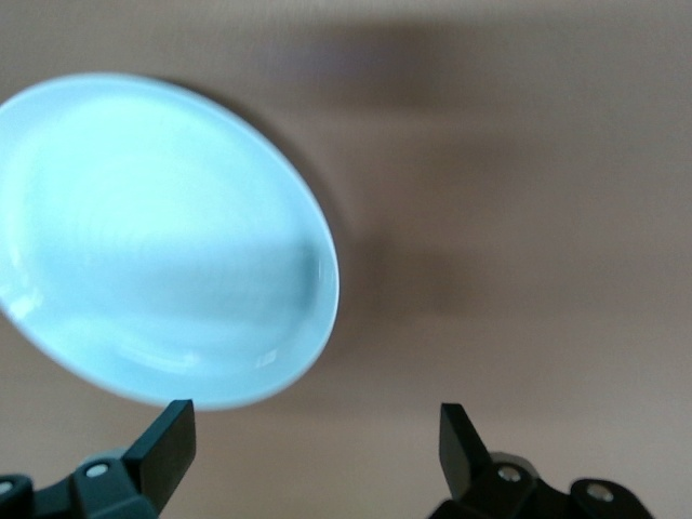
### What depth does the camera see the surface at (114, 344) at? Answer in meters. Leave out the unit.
0.250

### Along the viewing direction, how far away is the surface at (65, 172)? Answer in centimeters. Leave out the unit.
19.8

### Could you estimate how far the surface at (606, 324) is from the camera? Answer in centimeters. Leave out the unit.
22.5

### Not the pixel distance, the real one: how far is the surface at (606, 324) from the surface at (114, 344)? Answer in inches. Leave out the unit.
11.1

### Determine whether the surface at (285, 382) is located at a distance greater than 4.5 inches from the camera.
Yes.

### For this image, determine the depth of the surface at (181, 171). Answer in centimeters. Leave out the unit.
19.4

